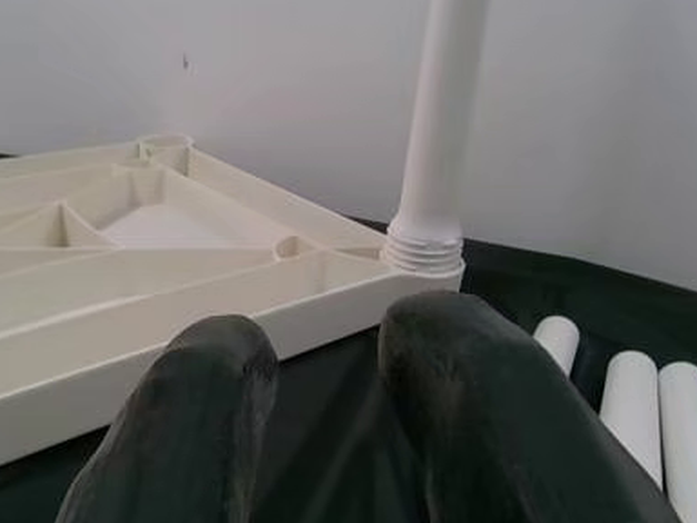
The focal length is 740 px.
In this picture, how far from the camera is the spot at pixel (102, 133)?
A. 15.7 inches
B. 28.4 inches
Answer: B. 28.4 inches
Measured from the camera, is the spot at pixel (195, 467) farther than the spot at pixel (665, 62)?
A. No
B. Yes
Answer: A. No
Quick one: the spot at pixel (195, 444) or the spot at pixel (610, 180), which is farther out from the camera?
A. the spot at pixel (195, 444)
B. the spot at pixel (610, 180)
Answer: B. the spot at pixel (610, 180)
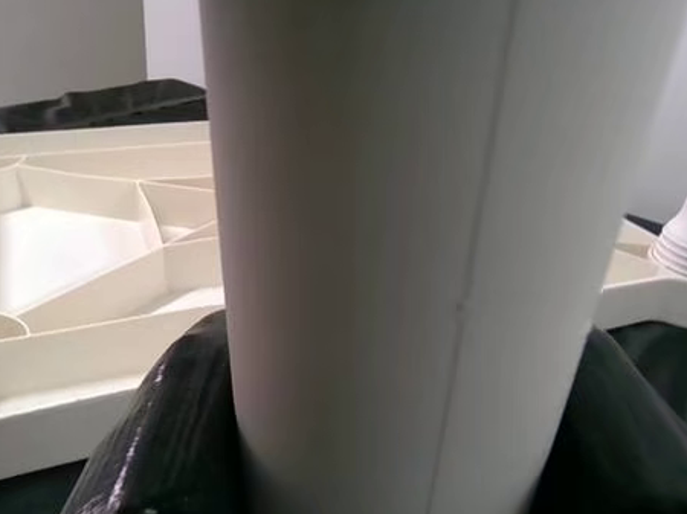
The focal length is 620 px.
In this picture, how far from the camera is the spot at pixel (238, 228)?
A. 4.3 inches
B. 2.1 inches
Answer: B. 2.1 inches
Measured from the camera, is the spot at pixel (428, 476) farther than the spot at pixel (158, 98)?
A. Yes
B. No
Answer: B. No
Quick one: the spot at pixel (154, 289) or the spot at pixel (278, 411), which is farther out from the camera?
A. the spot at pixel (154, 289)
B. the spot at pixel (278, 411)
Answer: A. the spot at pixel (154, 289)
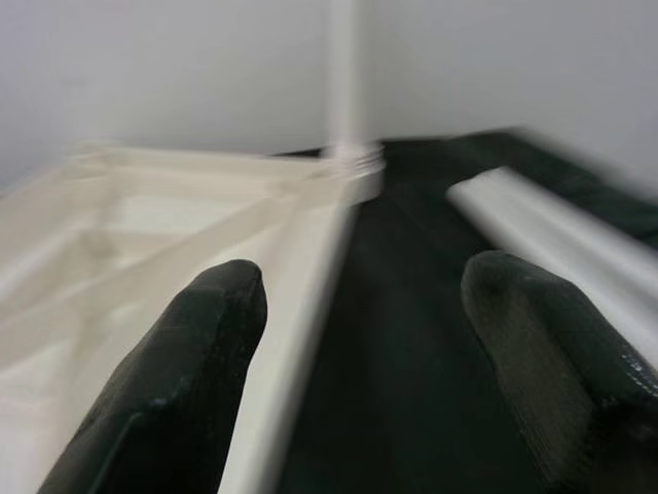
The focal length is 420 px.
In this picture, how far from the camera is the spot at pixel (517, 396)?
A. 2.1 inches
B. 3.1 inches
C. 4.7 inches
Answer: B. 3.1 inches
Measured from the camera, is the spot at pixel (495, 328) farther than the spot at pixel (53, 334)?
A. No
B. Yes
Answer: A. No
Quick one: the spot at pixel (577, 340) or the spot at pixel (314, 211), which is farther out from the camera?
A. the spot at pixel (577, 340)
B. the spot at pixel (314, 211)
Answer: B. the spot at pixel (314, 211)
